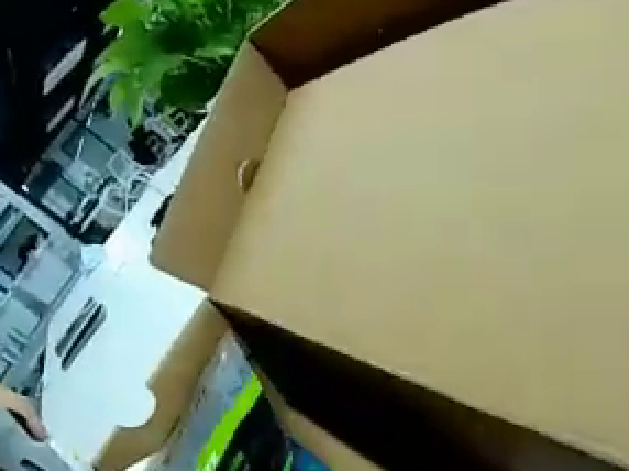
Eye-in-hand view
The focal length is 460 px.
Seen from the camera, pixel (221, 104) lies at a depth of 26 centimetres.
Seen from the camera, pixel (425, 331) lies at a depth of 12 centimetres.
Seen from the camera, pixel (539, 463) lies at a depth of 10 centimetres.
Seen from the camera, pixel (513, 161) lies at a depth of 12 centimetres.
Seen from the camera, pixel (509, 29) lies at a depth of 14 centimetres.
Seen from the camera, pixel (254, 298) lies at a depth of 21 centimetres.
